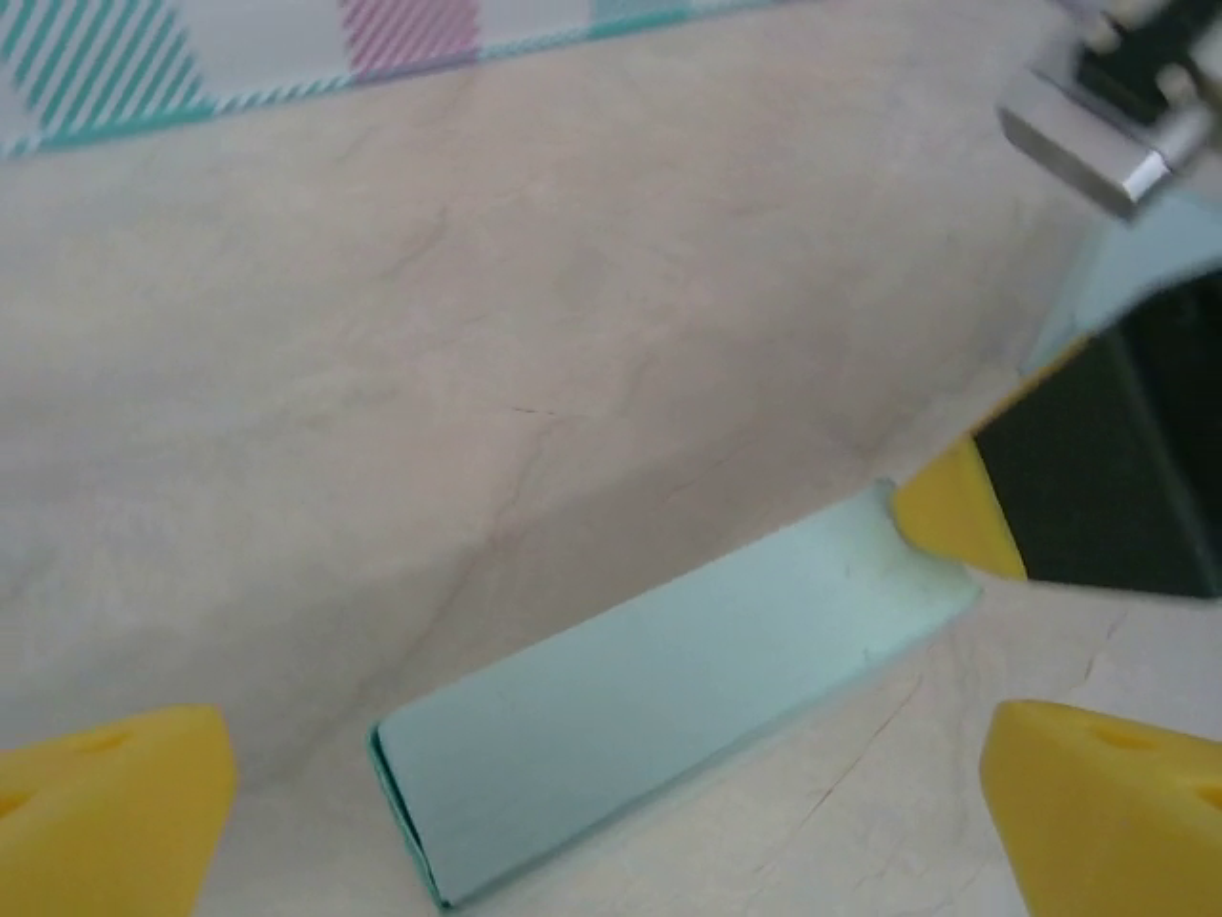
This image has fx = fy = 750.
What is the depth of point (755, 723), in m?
0.166
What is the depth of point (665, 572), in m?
0.300
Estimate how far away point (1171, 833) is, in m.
0.065
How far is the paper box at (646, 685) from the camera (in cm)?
18.3
